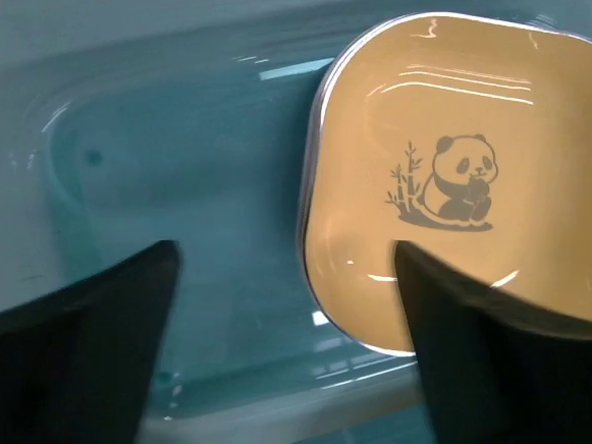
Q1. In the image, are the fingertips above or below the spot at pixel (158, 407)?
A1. In the image, the fingertips are above the spot at pixel (158, 407).

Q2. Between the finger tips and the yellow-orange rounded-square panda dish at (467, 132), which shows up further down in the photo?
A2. The finger tips are further down in the photo.

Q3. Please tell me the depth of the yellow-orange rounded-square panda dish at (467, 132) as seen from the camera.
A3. Around 0.193m.

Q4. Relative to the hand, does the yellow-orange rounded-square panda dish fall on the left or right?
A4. My answer: right.

